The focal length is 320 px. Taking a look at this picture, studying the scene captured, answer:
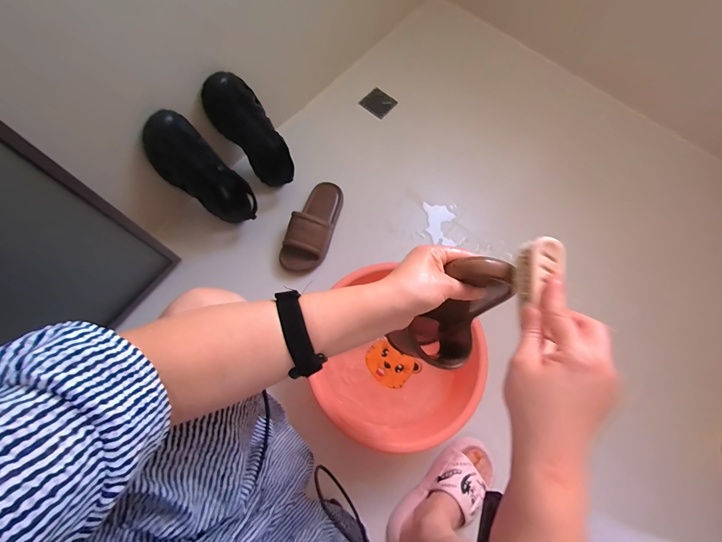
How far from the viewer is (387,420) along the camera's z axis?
734 mm

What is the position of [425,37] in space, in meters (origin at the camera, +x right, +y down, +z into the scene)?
(0.208, -0.755, 1.030)

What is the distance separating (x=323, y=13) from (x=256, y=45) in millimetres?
345

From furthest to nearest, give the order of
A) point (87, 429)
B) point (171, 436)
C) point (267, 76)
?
point (267, 76) → point (171, 436) → point (87, 429)

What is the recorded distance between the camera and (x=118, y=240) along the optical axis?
0.656m

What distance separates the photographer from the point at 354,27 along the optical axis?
130.3 cm

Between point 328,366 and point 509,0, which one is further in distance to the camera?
point 509,0

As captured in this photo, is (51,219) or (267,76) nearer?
(51,219)

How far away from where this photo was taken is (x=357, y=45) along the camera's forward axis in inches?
54.34

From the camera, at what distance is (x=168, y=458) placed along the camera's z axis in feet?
1.022

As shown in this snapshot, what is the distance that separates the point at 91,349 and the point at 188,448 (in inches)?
6.80

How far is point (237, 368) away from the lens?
0.261 metres

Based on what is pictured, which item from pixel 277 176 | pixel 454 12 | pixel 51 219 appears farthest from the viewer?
pixel 454 12

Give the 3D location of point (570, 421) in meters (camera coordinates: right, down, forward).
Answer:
(0.158, 0.114, 0.240)

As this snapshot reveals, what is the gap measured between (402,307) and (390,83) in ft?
3.276

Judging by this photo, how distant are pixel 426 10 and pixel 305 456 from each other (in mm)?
1291

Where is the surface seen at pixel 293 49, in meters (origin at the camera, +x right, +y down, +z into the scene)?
(-0.252, -0.827, 1.188)

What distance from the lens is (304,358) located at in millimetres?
290

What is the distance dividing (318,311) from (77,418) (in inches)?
6.54

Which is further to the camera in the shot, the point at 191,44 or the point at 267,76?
the point at 267,76

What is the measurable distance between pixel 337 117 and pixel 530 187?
69.4 centimetres

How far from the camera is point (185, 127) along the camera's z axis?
0.653m

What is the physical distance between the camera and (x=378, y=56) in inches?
41.22
